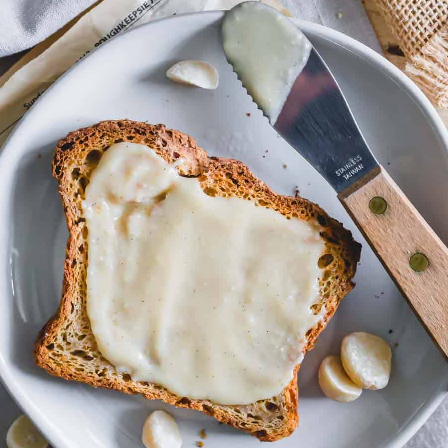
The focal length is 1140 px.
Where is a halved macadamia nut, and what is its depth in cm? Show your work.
Pixel: (366, 359)
Endpoints: (351, 333), (383, 387)
Apparent size = √((383 − 351)² + (387 − 333)²) = 63 px
True size ≈ 2.5 cm
Distance from the camera = focal length × true size / apparent size = 1140 × 2.5 / 63 = 45.2 cm
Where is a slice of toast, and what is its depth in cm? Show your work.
Pixel: (216, 181)
Endpoints: (52, 168), (296, 367)
Apparent size = √((296 − 52)² + (367 − 168)²) = 315 px
True size ≈ 12.5 cm
Distance from the camera = focal length × true size / apparent size = 1140 × 12.5 / 315 = 45.2 cm
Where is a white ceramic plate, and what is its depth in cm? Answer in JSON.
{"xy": [220, 130], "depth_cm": 47.3}
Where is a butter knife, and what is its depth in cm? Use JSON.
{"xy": [369, 193], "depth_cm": 44.5}
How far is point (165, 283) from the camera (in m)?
0.442
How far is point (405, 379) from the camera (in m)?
0.466
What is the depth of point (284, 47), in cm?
45.0
